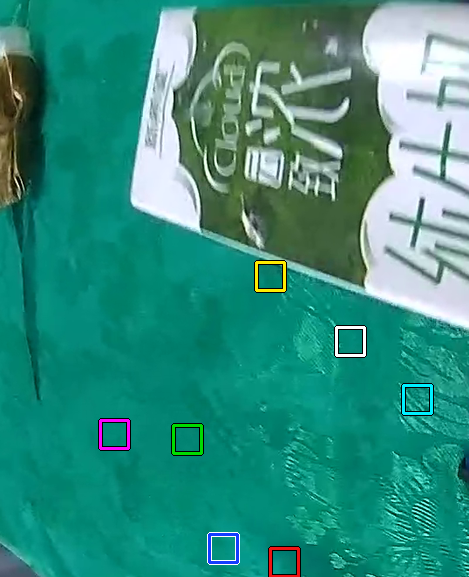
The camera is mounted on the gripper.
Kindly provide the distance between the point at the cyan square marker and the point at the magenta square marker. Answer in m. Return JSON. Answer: {"value_m": 0.138}
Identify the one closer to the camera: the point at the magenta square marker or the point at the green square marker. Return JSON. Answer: {"value": "point at the green square marker"}
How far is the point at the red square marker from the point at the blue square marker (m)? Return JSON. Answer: {"value_m": 0.029}
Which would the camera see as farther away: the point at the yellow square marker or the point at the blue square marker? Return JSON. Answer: {"value": "point at the blue square marker"}
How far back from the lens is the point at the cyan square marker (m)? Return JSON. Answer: {"value_m": 0.119}
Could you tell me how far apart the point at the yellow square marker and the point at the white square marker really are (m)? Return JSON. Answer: {"value_m": 0.030}
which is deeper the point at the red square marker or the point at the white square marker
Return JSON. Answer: {"value": "point at the red square marker"}
